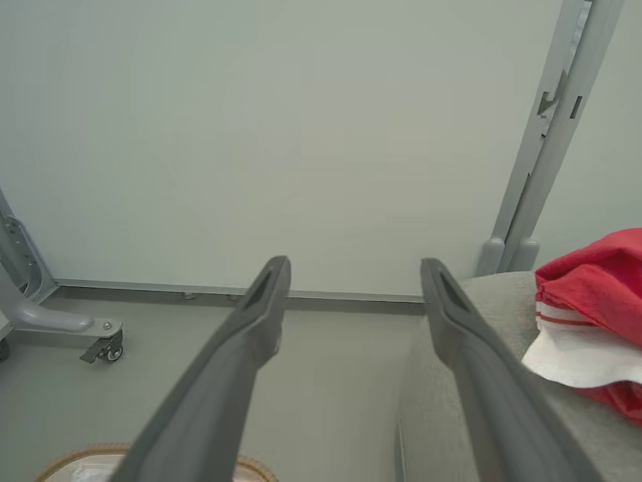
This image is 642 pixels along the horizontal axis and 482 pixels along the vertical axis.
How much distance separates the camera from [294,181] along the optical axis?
58.8 cm

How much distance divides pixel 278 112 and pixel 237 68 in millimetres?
85

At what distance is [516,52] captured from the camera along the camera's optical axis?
1.474ft

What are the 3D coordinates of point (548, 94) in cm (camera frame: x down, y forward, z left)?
(-22.6, 47.5, -35.0)

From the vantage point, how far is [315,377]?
63.1cm

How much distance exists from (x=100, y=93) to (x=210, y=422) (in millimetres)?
636

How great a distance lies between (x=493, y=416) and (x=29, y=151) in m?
0.80

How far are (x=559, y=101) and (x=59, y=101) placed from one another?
2.631ft

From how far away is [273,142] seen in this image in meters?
0.55

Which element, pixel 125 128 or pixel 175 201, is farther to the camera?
pixel 175 201

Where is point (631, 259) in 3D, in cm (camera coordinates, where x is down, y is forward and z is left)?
(1.3, 20.9, -21.6)

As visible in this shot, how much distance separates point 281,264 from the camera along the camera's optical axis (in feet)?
0.34

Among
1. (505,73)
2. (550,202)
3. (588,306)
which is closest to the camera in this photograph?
(588,306)

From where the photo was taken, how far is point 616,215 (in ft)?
1.82

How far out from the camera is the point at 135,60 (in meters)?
0.50

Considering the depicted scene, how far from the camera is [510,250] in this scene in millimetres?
617

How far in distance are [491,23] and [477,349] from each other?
529mm

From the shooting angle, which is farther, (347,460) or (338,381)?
(338,381)

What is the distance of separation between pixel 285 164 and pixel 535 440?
0.56 metres

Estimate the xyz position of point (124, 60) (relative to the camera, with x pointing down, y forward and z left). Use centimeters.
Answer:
(-27.2, 50.3, 29.6)

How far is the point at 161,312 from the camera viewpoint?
2.581ft

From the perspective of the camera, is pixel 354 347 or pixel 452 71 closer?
pixel 452 71

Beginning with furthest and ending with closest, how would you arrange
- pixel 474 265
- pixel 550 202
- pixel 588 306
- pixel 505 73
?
pixel 474 265 > pixel 550 202 > pixel 505 73 > pixel 588 306
